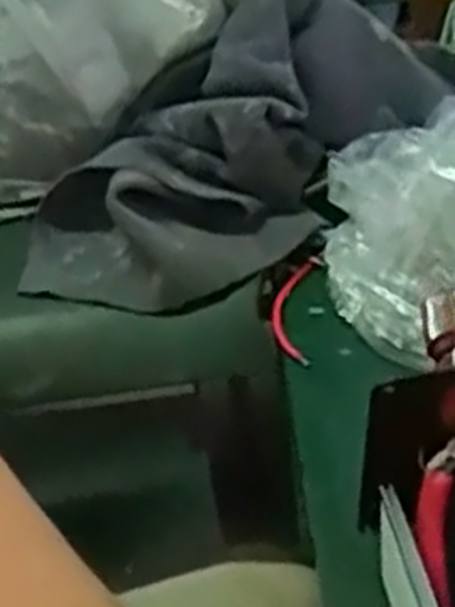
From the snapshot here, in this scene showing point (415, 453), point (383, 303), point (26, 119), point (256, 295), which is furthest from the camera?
point (26, 119)

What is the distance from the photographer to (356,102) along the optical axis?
523 mm

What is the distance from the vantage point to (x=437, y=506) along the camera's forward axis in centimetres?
28.7

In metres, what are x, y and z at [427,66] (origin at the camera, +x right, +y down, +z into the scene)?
(0.098, -0.117, 0.551)

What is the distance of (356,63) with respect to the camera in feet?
1.720

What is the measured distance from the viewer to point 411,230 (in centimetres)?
44.4

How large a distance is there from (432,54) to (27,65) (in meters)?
0.198

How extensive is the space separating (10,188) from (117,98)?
0.068 meters

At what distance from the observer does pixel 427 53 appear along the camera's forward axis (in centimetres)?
55.7

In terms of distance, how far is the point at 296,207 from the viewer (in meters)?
0.500

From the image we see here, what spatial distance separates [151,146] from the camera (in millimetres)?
505

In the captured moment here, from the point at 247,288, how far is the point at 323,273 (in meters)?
0.039

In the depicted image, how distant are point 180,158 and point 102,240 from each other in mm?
52

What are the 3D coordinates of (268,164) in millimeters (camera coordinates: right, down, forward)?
(18, -62, 497)

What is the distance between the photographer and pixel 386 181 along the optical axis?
17.37 inches

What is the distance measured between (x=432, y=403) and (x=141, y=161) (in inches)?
9.74

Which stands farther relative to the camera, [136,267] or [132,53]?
[132,53]

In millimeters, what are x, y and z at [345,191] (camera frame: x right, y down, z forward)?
(47, -45, 447)

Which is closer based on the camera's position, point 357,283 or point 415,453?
point 415,453

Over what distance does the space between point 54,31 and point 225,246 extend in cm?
12.5

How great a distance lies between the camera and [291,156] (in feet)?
1.675

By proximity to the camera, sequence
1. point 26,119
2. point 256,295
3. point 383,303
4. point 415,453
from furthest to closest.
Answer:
1. point 26,119
2. point 256,295
3. point 383,303
4. point 415,453

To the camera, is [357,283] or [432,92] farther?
[432,92]
